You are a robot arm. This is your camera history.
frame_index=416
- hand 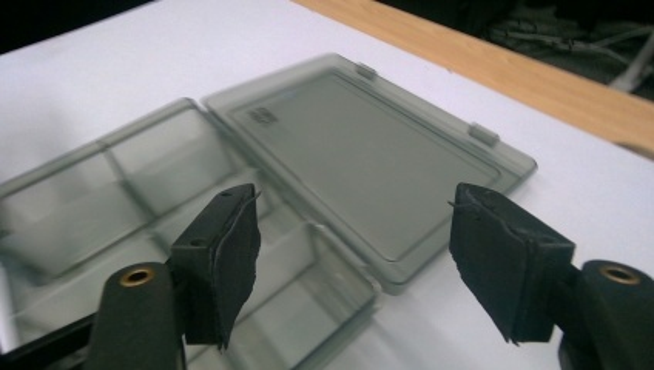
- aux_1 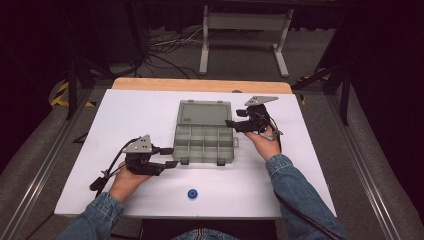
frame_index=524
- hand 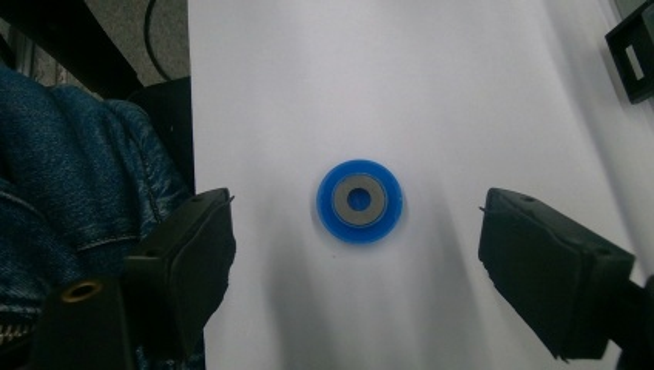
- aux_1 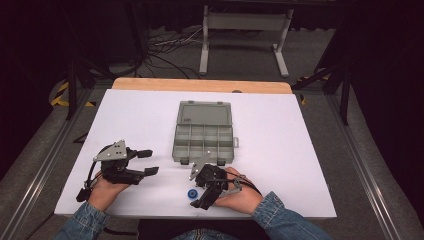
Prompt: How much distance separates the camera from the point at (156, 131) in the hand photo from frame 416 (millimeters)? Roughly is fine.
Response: 239 millimeters.

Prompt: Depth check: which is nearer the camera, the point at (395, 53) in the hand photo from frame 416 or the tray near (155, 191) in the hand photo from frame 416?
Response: The tray near (155, 191) in the hand photo from frame 416.

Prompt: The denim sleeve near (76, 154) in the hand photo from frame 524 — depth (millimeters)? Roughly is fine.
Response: 191 millimeters.

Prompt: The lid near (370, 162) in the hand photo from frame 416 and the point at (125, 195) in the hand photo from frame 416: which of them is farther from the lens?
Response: The lid near (370, 162) in the hand photo from frame 416.

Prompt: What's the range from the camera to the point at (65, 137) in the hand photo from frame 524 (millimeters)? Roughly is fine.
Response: 195 millimeters.

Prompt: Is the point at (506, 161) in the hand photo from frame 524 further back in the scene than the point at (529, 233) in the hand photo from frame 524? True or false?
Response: True.

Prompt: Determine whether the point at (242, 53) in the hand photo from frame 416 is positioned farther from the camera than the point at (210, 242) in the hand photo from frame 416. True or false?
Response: True.

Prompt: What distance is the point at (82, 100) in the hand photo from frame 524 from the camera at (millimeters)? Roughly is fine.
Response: 229 millimeters.

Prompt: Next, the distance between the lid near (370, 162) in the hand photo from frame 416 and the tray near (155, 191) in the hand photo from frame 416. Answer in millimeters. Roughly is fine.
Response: 145 millimeters.

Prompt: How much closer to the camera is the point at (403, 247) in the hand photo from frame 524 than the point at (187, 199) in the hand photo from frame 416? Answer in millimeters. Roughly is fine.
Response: 116 millimeters.

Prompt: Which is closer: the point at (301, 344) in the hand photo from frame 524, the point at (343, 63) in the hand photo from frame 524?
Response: The point at (301, 344) in the hand photo from frame 524.

